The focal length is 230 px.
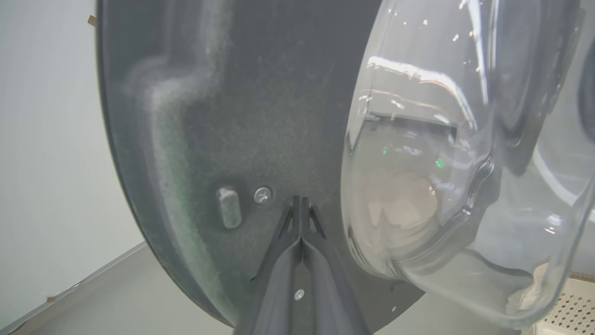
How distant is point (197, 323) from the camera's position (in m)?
0.48

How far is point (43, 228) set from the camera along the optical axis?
0.49m

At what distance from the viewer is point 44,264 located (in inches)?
19.95
